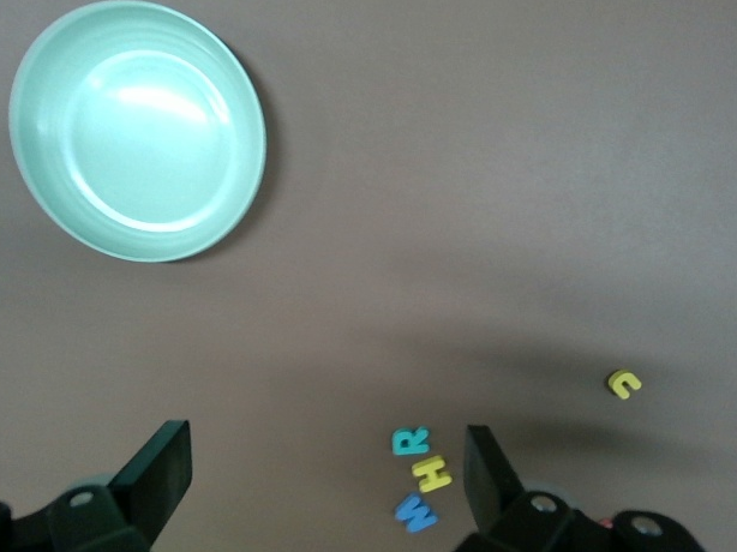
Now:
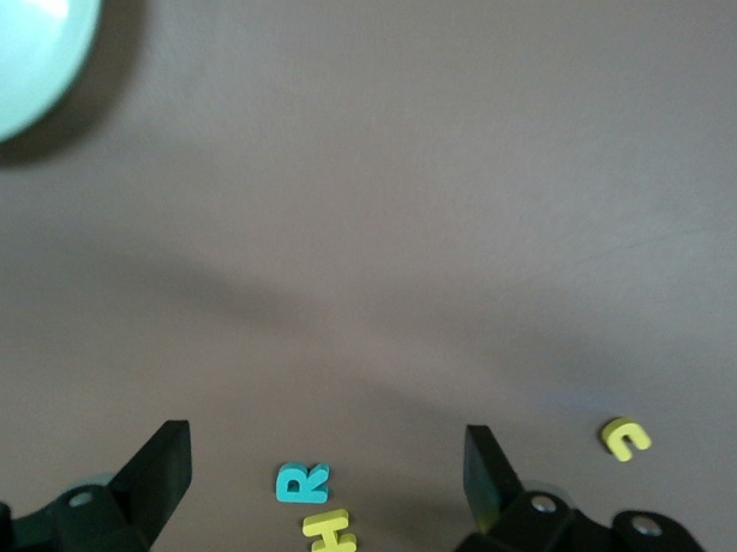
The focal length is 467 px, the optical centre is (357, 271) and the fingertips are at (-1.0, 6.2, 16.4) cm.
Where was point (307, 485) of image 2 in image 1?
[413, 441]
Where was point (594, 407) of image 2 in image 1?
[601, 364]
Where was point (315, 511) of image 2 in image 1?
[420, 459]
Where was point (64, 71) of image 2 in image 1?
[248, 201]
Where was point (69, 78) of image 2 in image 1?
[249, 204]
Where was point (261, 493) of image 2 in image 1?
[382, 451]
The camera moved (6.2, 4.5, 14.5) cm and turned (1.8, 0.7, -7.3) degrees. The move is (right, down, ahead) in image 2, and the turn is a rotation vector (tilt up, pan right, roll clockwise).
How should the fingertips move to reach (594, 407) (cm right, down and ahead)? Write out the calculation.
In image 1: (601, 364)
Lens distortion: small, but the parallax is too slight for a reliable depth
Depth by eye: about 30.4 cm
Right of the camera: about 15.6 cm
Down from the camera: about 9.0 cm
Offset = (right, down, depth) - fingertips = (15.6, 9.0, 30.4) - (-1.0, 6.2, 16.4) = (16.6, 2.8, 14.0) cm
Between the fingers? no
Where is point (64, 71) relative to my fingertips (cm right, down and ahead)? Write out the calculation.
In image 1: (248, 201)
Lens distortion: small
With the camera's turn undone = (248, 201) rotated by (-1.8, -0.7, 7.3) degrees = (251, 202)
Disparity in x = 251 - 64 = 187 px
Pixels from centre = 251 - 357 = -106 px
Depth = (focal length * move right - pixels from centre * move ahead) / disparity = (467 * 6.2 - (-106) * 14.5) / 187 = (2895.4 - (-1537)) / 187 = 4432.4 / 187 = 23.7 cm
Right of the camera: about -15.1 cm
Down from the camera: about -10.3 cm
Offset = (right, down, depth) - fingertips = (-15.1, -10.3, 23.7) - (-1.0, 6.2, 16.4) = (-14.1, -16.5, 7.3) cm
Between the fingers? no
